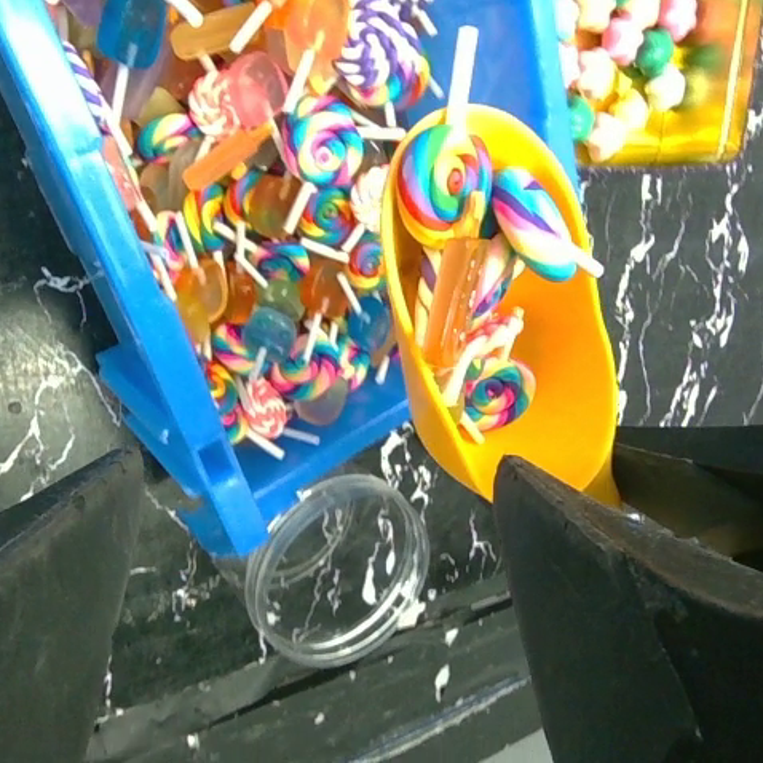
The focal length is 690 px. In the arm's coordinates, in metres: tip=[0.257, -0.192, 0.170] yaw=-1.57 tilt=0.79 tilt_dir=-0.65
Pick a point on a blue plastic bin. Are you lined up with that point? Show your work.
Blue plastic bin: at (519, 45)
Where the gripper would land, going straight down: (135, 350)
Error right in the image ≈ 0.099 m
Error up in the image ≈ 0.101 m
Image right, in the arm's axes = (cos(yaw), sin(yaw)) = (cos(-1.57), sin(-1.57)) = (0.001, -1.000)
Image up, in the arm's axes = (-sin(yaw), cos(yaw)) = (1.000, 0.001)
Move = error right × image right + error up × image up = 0.099 × (0.001, -1.000) + 0.101 × (1.000, 0.001) = (0.101, -0.099) m
New position = tip + move = (0.257, -0.192) + (0.101, -0.099) = (0.358, -0.291) m
Distance to move = √(0.101² + (-0.099)²) = 0.141 m
Lined up (within 0.02 m)? 0.141 ≥ 0.02, so no
